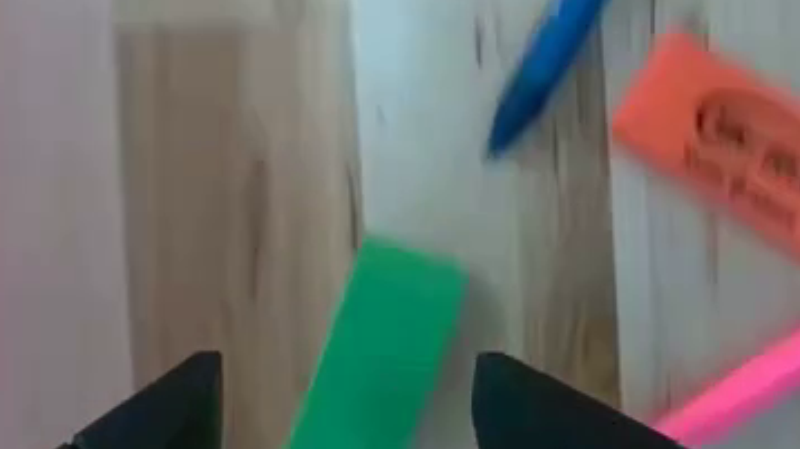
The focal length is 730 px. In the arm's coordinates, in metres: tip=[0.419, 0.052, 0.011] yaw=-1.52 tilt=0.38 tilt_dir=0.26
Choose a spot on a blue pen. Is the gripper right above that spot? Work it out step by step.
Blue pen: at (526, 92)
Spot straight below the gripper: (362, 375)
Offset right in the picture ≈ 0.029 m
Offset up in the picture ≈ 0.050 m
Picture right, in the arm's axes = (cos(yaw), sin(yaw)) = (cos(-1.52), sin(-1.52)) = (0.051, -0.999)
Picture up, in the arm's axes = (-sin(yaw), cos(yaw)) = (0.999, 0.051)
Move = offset right × picture right + offset up × picture up = 0.029 × (0.051, -0.999) + 0.050 × (0.999, 0.051) = (0.051, -0.026) m
New position = tip + move = (0.419, 0.052) + (0.051, -0.026) = (0.470, 0.026) m
Distance to move = √(0.051² + (-0.026)²) = 0.057 m
Lined up (within 0.02 m)? 0.057 ≥ 0.02, so no
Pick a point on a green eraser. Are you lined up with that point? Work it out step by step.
Green eraser: at (387, 345)
Spot straight below the gripper: (362, 375)
Offset right in the picture ≈ 0.004 m
Offset up in the picture ≈ 0.006 m
Picture right, in the arm's axes = (cos(yaw), sin(yaw)) = (cos(-1.52), sin(-1.52)) = (0.051, -0.999)
Picture up, in the arm's axes = (-sin(yaw), cos(yaw)) = (0.999, 0.051)
Move = offset right × picture right + offset up × picture up = 0.004 × (0.051, -0.999) + 0.006 × (0.999, 0.051) = (0.006, -0.004) m
New position = tip + move = (0.419, 0.052) + (0.006, -0.004) = (0.425, 0.048) m
Distance to move = √(0.006² + (-0.004)²) = 0.007 m
Lined up (within 0.02 m)? 0.007 < 0.02, so yes
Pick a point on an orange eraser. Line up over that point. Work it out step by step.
Orange eraser: at (716, 126)
Spot straight below the gripper: (362, 375)
Offset right in the picture ≈ 0.059 m
Offset up in the picture ≈ 0.043 m
Picture right, in the arm's axes = (cos(yaw), sin(yaw)) = (cos(-1.52), sin(-1.52)) = (0.051, -0.999)
Picture up, in the arm's axes = (-sin(yaw), cos(yaw)) = (0.999, 0.051)
Move = offset right × picture right + offset up × picture up = 0.059 × (0.051, -0.999) + 0.043 × (0.999, 0.051) = (0.046, -0.057) m
New position = tip + move = (0.419, 0.052) + (0.046, -0.057) = (0.465, -0.005) m
Distance to move = √(0.046² + (-0.057)²) = 0.073 m
Lined up before the move (within 0.02 m)? 0.073 ≥ 0.02, so no
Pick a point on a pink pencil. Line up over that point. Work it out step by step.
Pink pencil: at (765, 380)
Spot straight below the gripper: (362, 375)
Offset right in the picture ≈ 0.067 m
Offset up in the picture ≈ 0.000 m
Picture right, in the arm's axes = (cos(yaw), sin(yaw)) = (cos(-1.52), sin(-1.52)) = (0.051, -0.999)
Picture up, in the arm's axes = (-sin(yaw), cos(yaw)) = (0.999, 0.051)
Move = offset right × picture right + offset up × picture up = 0.067 × (0.051, -0.999) + 0.000 × (0.999, 0.051) = (0.003, -0.067) m
New position = tip + move = (0.419, 0.052) + (0.003, -0.067) = (0.422, -0.015) m
Distance to move = √(0.003² + (-0.067)²) = 0.067 m
Lined up before the move (within 0.02 m)? 0.067 ≥ 0.02, so no
